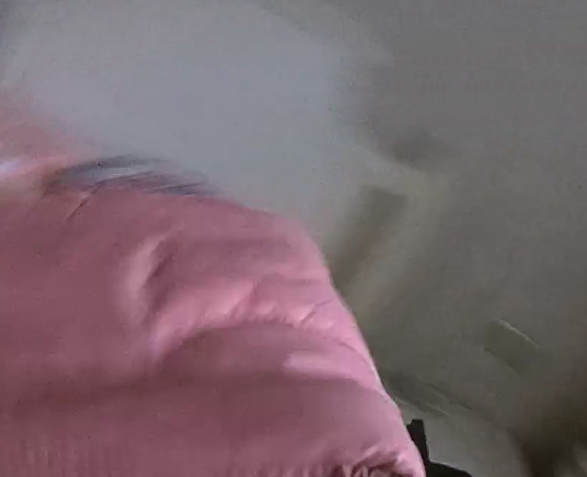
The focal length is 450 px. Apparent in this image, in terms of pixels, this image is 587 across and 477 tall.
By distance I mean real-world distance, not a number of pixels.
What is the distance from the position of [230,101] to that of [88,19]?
635mm

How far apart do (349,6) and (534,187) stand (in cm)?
63.9

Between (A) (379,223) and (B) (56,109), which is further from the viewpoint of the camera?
(B) (56,109)

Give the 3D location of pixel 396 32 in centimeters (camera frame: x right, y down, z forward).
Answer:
(22.2, -51.3, 100.1)

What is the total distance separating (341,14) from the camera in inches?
40.46

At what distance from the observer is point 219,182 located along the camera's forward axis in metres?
1.14

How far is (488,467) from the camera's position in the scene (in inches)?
30.27

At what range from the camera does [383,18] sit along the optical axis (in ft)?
3.29

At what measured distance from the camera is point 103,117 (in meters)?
1.22

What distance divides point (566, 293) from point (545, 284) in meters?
0.06

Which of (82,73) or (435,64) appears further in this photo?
(82,73)

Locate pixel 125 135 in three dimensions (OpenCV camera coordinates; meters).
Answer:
(-0.484, -0.306, 1.200)

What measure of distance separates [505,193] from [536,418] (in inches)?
24.04

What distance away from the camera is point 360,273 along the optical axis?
1076 millimetres

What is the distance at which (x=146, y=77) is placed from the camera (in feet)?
3.83

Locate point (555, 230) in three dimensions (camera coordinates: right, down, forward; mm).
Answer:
(620, -39, 949)

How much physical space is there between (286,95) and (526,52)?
0.59 meters

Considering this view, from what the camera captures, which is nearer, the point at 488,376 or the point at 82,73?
the point at 488,376

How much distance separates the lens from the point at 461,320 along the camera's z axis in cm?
103.0

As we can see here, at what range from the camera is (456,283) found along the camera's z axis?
3.359 feet

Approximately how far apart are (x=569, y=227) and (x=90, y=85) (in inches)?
54.81
